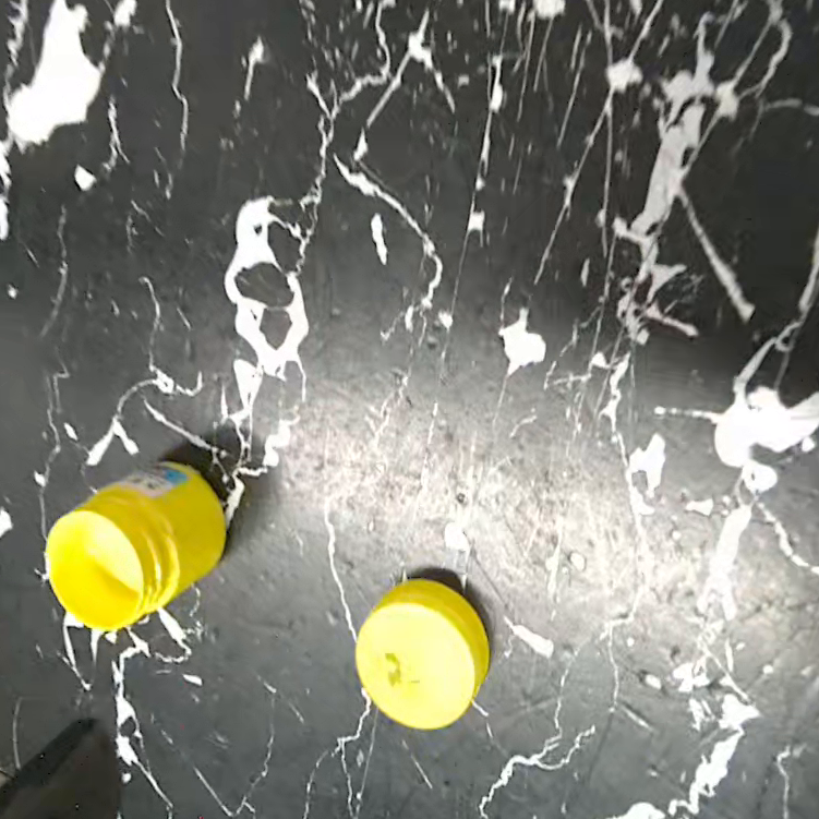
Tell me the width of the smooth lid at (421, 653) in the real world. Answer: 3.6cm.
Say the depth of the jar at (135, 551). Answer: 17.9cm.
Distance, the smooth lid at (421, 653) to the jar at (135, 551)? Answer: 7.4cm.
